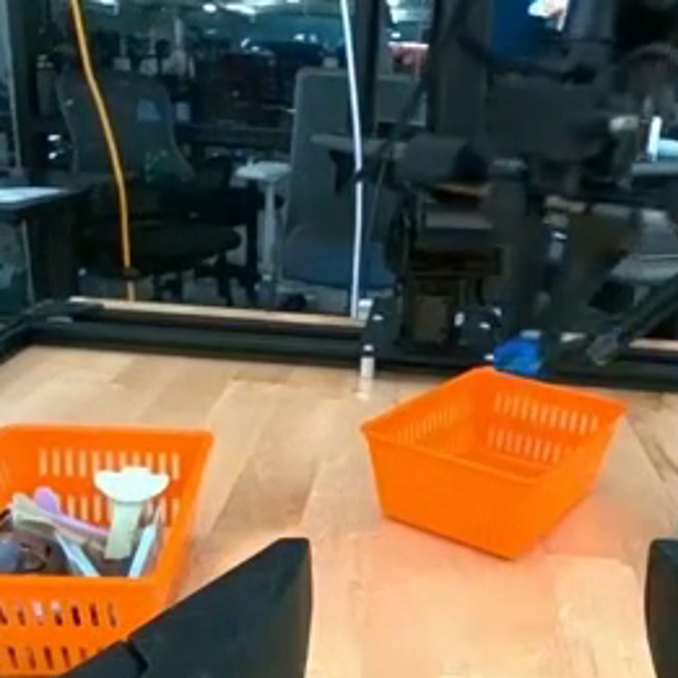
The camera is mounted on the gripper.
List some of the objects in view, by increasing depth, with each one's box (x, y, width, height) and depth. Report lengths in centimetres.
1. orange plastic basket: [364, 369, 259, 190], 59.7 cm
2. office chair: [57, 70, 203, 234], 286.0 cm

